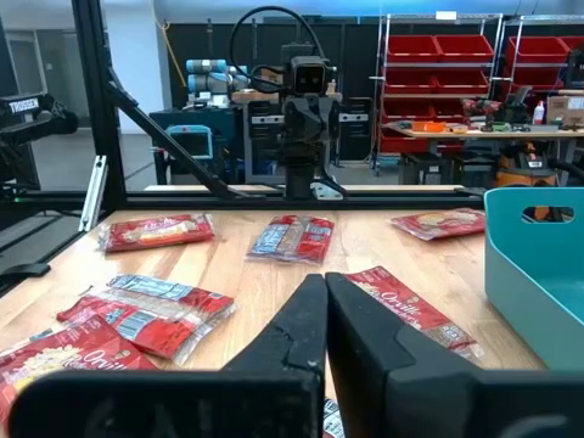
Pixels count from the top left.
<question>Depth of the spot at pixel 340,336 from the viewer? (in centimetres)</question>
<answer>8.4 centimetres</answer>
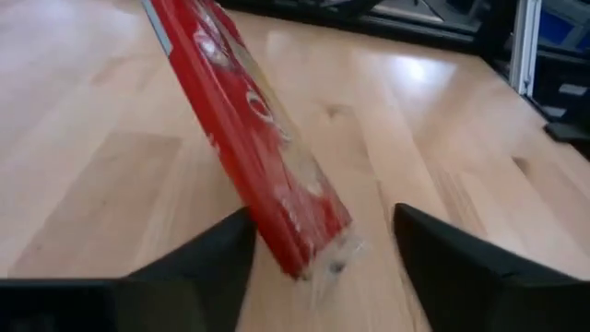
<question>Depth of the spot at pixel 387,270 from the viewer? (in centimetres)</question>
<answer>16.7 centimetres</answer>
